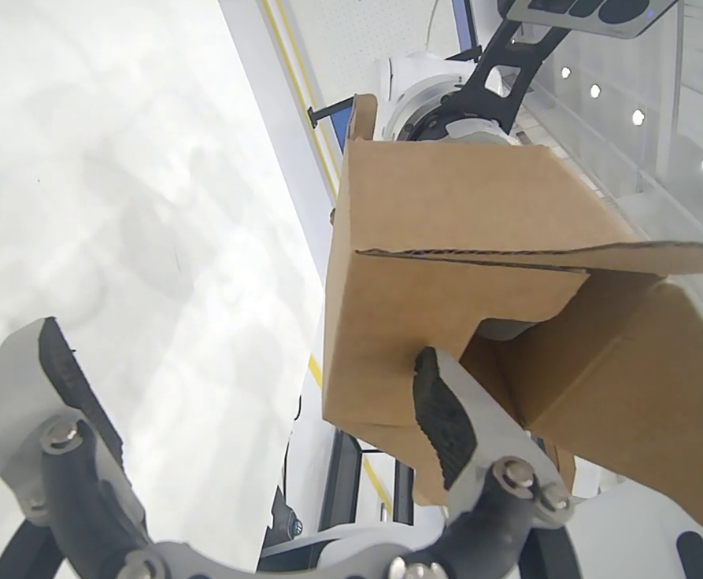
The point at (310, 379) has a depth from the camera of 2038 mm.
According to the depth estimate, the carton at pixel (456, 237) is 109 mm from the camera.
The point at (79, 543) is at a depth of 52 mm.
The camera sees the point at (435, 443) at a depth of 107 mm.
